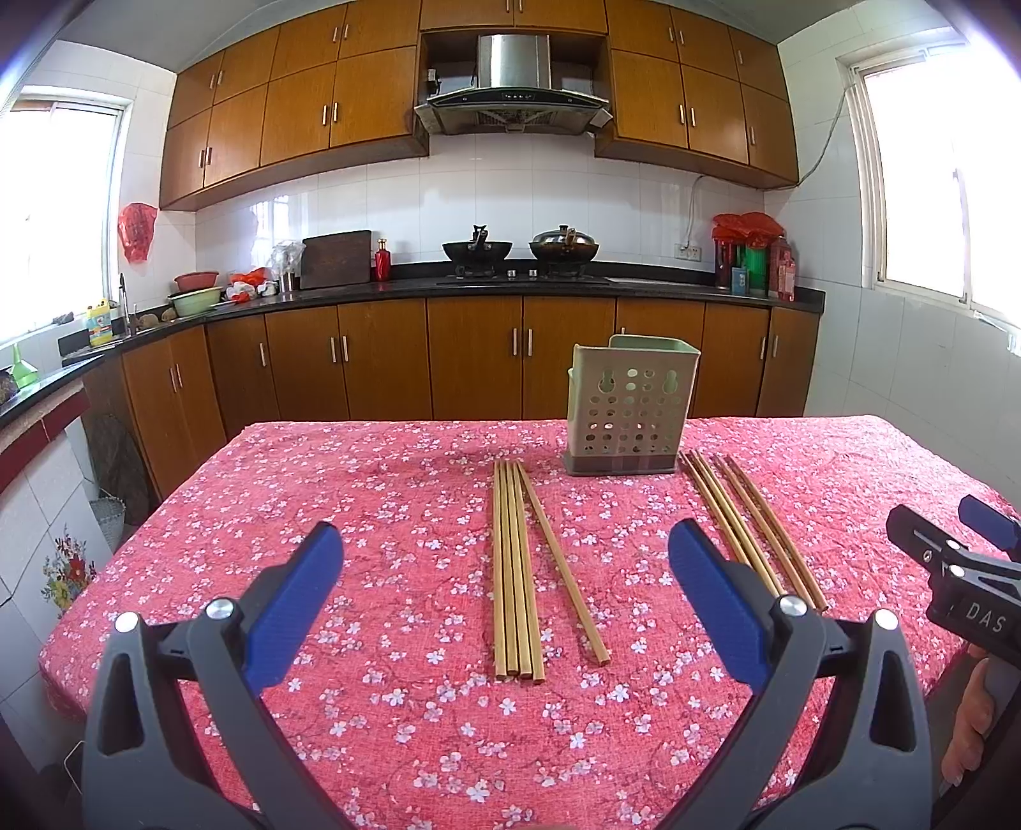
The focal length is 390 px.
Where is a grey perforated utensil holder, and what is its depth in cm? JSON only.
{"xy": [629, 396], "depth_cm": 38.0}
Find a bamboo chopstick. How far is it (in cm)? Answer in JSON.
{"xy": [540, 514], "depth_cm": 34.4}
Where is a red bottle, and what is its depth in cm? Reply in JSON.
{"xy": [381, 255], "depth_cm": 181.6}
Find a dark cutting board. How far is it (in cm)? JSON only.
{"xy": [335, 257], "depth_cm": 182.1}
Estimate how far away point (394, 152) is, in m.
1.57
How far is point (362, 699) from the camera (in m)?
0.17
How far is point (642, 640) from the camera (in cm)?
21.5
